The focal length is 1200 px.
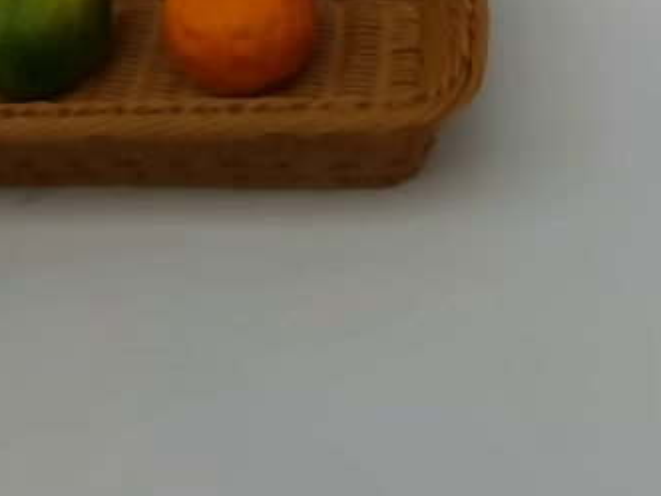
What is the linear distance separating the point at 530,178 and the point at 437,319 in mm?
96

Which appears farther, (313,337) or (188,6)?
(188,6)

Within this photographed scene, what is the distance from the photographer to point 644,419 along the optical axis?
448 mm

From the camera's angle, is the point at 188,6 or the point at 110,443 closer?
the point at 110,443

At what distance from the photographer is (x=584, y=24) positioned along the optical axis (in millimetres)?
626

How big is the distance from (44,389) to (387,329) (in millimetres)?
140

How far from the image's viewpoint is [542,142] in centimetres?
56.3

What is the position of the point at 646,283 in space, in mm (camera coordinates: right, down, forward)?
(130, 15, 496)

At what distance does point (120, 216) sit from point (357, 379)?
14.8cm

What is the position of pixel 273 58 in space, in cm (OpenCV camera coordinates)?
(-2.7, -8.9, 56.4)

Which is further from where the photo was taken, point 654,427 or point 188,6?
point 188,6

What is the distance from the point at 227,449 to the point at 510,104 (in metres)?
0.234

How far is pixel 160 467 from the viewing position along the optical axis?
45.0 cm

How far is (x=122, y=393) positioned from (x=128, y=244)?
3.35 inches

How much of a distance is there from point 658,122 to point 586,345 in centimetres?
14.4

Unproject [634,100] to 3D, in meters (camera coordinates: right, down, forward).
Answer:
(0.146, -0.071, 0.580)

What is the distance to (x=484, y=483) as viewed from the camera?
1.422ft

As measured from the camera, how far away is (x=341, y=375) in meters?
0.474

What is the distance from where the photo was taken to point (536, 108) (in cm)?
58.1

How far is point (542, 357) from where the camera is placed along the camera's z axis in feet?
1.552

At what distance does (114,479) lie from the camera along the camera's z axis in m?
0.448
